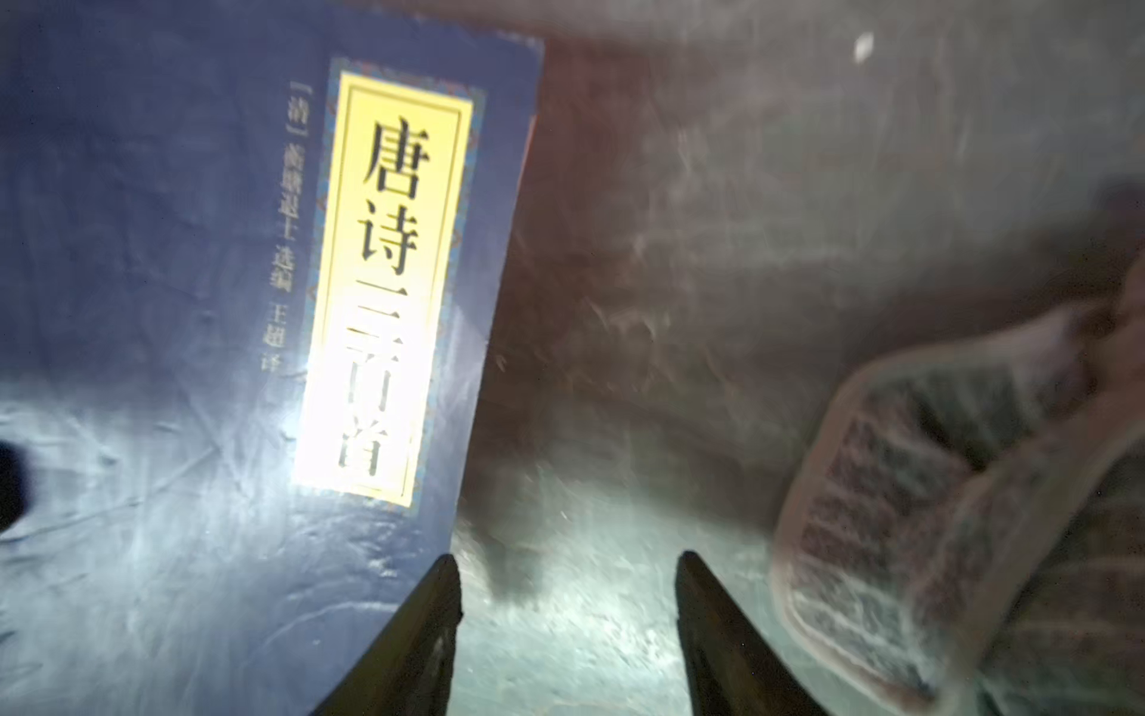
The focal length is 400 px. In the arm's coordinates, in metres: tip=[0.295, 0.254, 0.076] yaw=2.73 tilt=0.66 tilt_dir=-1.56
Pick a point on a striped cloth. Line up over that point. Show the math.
Striped cloth: pixel (928, 526)
Where the gripper would land: (619, 515)
Error right in the image ≈ 0.101 m
Error up in the image ≈ 0.003 m
Image right, in the arm's axes = (cos(yaw), sin(yaw)) = (cos(2.73), sin(2.73)) = (-0.916, 0.400)
Image up, in the arm's axes = (-sin(yaw), cos(yaw)) = (-0.400, -0.916)
Move = error right · image right + error up · image up = 0.101 · (-0.916, 0.400) + 0.003 · (-0.400, -0.916) = (-0.094, 0.038) m
New position = tip + move = (0.295, 0.254) + (-0.094, 0.038) = (0.201, 0.292) m
Length of the move = √((-0.094)² + 0.038²) = 0.101 m
Lined up already (within 0.02 m)? 0.101 ≥ 0.02, so no
